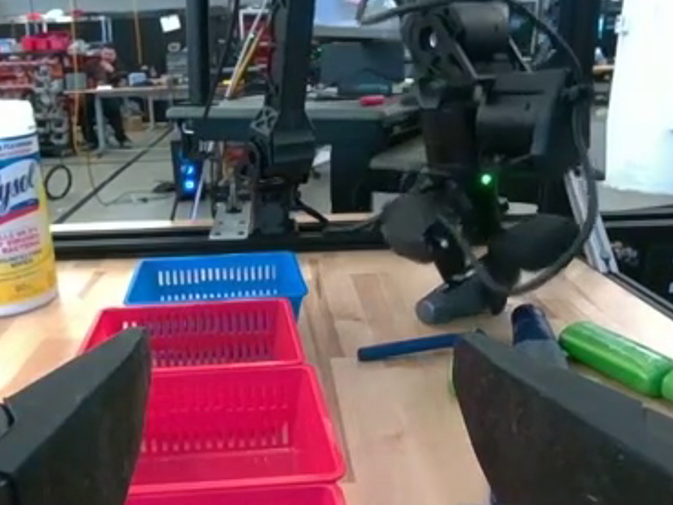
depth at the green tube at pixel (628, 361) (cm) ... 42
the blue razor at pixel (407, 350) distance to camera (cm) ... 42
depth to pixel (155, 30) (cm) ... 393
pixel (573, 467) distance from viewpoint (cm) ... 8
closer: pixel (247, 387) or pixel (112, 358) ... pixel (112, 358)
